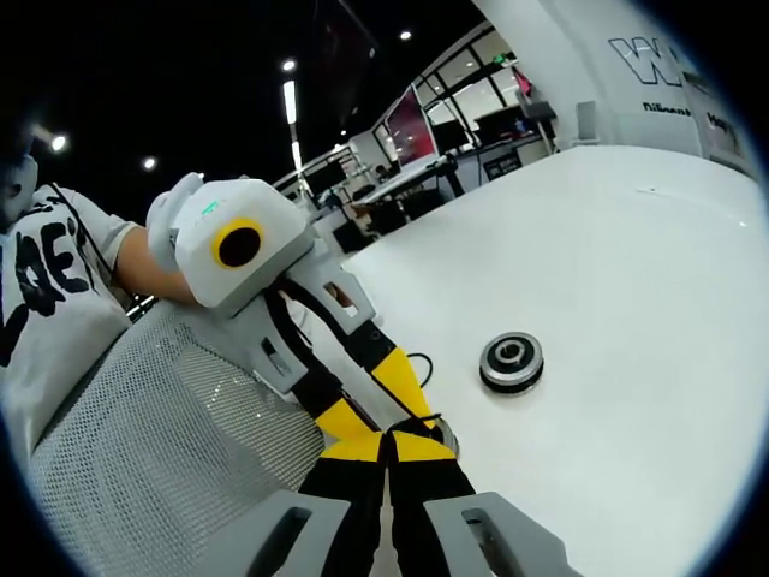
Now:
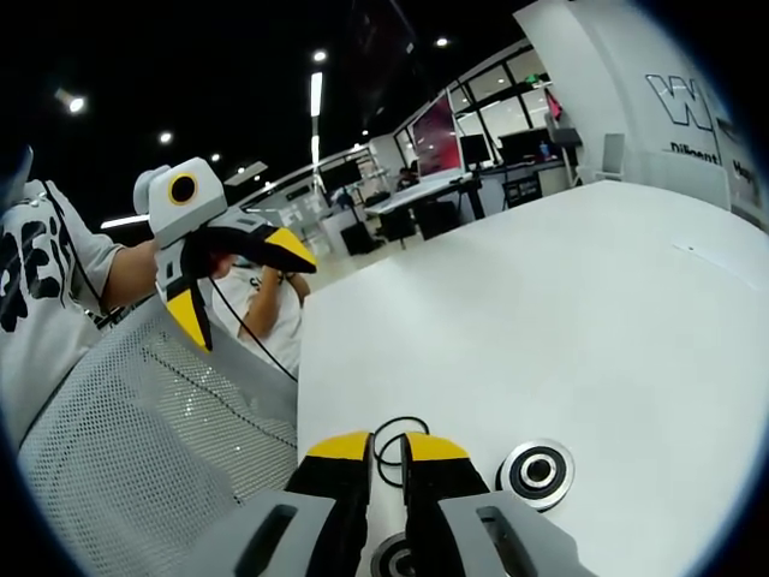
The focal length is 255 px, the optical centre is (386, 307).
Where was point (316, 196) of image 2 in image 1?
[304, 201]
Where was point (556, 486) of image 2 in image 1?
[527, 361]
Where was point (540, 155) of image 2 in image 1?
[516, 132]
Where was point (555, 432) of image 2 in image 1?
[527, 333]
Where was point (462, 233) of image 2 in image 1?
[444, 210]
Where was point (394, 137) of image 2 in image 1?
[373, 133]
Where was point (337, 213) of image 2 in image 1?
[326, 214]
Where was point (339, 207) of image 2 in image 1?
[328, 208]
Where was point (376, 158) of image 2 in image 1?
[358, 155]
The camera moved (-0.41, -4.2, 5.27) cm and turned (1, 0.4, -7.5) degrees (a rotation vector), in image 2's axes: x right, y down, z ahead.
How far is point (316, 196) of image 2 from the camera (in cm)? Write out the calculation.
Same point in image 1: (304, 201)
Lens distortion: too large to triangulate
Estimated depth ≈ 439.0 cm
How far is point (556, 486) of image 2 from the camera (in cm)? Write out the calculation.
Same point in image 1: (527, 361)
Lens distortion: too large to triangulate
Estimated depth ≈ 8.0 cm
